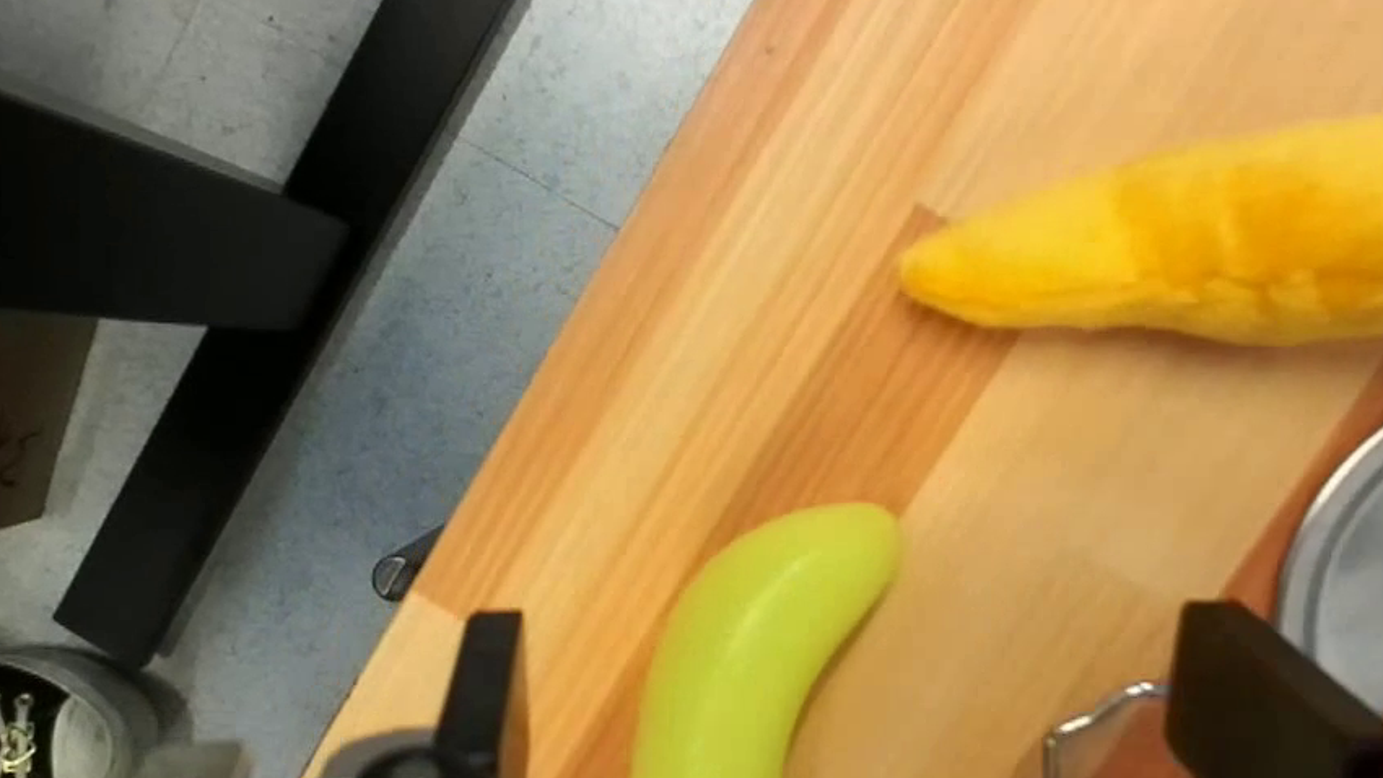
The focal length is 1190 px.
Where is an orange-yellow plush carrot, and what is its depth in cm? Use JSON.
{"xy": [1255, 231], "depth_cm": 19.2}
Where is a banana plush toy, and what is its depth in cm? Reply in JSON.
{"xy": [734, 695], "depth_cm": 22.2}
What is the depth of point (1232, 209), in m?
0.193
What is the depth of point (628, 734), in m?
0.245
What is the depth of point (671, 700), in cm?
22.6
